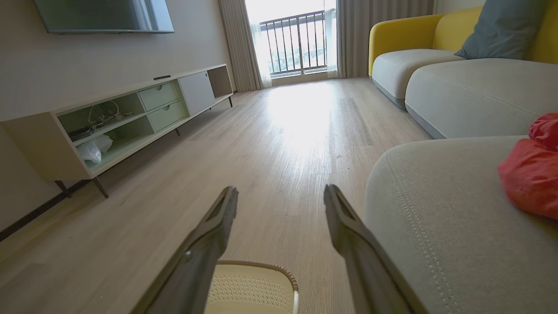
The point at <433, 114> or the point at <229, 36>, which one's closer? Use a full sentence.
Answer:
Of the point at <229, 36> and the point at <433, 114>, the shallower in depth is the point at <433, 114>.
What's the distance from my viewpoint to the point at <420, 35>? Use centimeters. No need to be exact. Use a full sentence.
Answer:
The image puts the point at <420, 35> at a depth of 215 cm.
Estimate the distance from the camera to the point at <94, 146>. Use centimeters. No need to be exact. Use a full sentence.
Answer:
Seen from the camera, the point at <94, 146> lies at a depth of 114 cm.
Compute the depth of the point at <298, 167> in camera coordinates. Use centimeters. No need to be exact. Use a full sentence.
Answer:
The camera depth at the point at <298, 167> is 113 cm.
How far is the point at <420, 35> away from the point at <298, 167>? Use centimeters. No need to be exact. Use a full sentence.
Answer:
A straight line from the point at <420, 35> to the point at <298, 167> would be 211 cm long.
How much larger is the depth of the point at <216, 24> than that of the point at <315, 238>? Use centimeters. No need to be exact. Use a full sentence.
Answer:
The point at <216, 24> sits deeper in the scene than the point at <315, 238>, by 220 cm.
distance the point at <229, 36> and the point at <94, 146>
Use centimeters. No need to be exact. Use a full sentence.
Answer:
From the point at <229, 36> to the point at <94, 146> it is 259 cm.
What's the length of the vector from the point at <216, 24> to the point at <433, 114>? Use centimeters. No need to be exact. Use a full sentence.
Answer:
The vector from the point at <216, 24> to the point at <433, 114> has a length of 294 cm.
